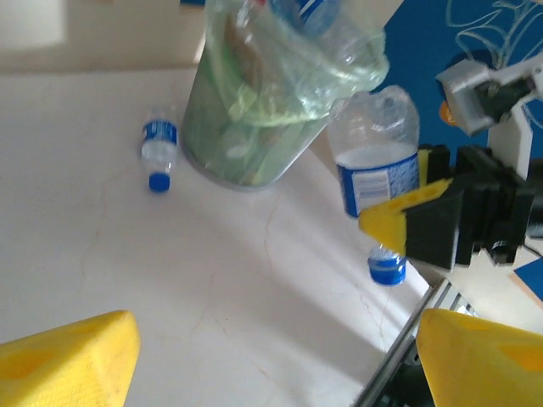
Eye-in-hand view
Which one's nearer, the plastic bottle @ 374,140 or the spot at 464,15?
Answer: plastic bottle @ 374,140
Please tell me the depth of the spot at 408,52 as seen from the camera. I need it in centimeters. Digits only.
Answer: 66.9
which one closer to camera, the spot at 131,275 or the spot at 375,56?
Answer: spot at 131,275
From this vantage point, how far off is the spot at 333,266? I need it in centimeters. Digits only.
Answer: 60.8
Where along the depth axis is the spot at 68,343, counting from the camera? I need it in centimeters. Digits only.
Answer: 7.2
What's the range from the camera to the spot at 275,299? I need it in centimeters. Digits only.
Answer: 50.8
